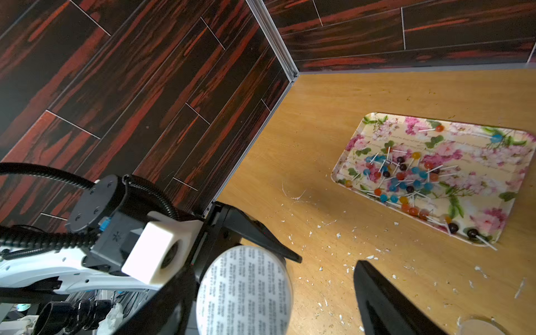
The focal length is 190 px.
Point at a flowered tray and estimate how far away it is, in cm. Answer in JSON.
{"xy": [462, 199], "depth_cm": 33.4}
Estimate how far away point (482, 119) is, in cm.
37.4
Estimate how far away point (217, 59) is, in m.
0.664
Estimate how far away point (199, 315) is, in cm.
10.4
